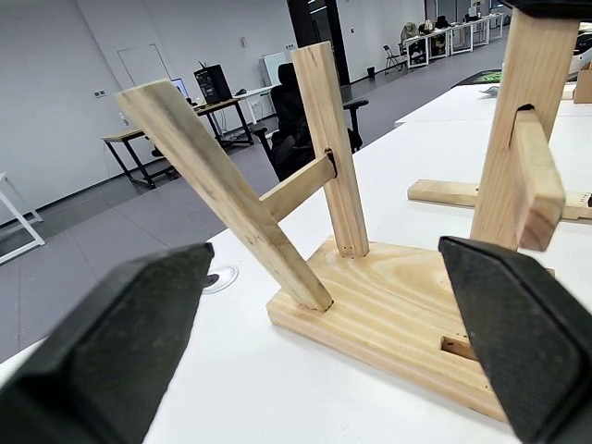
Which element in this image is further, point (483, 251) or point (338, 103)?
point (338, 103)

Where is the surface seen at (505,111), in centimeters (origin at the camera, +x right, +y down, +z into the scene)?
(11.0, -6.8, 15.2)

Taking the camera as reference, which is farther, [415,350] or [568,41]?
[415,350]

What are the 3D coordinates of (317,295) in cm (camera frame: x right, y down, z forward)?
(1.3, 5.2, 24.7)

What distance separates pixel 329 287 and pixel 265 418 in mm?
124

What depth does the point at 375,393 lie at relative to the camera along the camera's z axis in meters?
0.211

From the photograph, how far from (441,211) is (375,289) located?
20.2 centimetres

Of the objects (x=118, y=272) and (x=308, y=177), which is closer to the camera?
(x=118, y=272)

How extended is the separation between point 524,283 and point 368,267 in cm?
23.5

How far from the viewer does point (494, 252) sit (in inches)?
2.79

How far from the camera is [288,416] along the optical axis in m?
0.215

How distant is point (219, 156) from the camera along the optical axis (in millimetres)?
173

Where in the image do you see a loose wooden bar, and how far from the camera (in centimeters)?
(446,192), 39.9 centimeters

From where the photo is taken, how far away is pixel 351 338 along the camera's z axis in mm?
229

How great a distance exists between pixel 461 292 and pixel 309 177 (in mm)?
174

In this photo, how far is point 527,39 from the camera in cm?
13.7

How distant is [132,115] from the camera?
0.161 metres

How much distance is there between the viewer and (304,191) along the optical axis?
237 mm
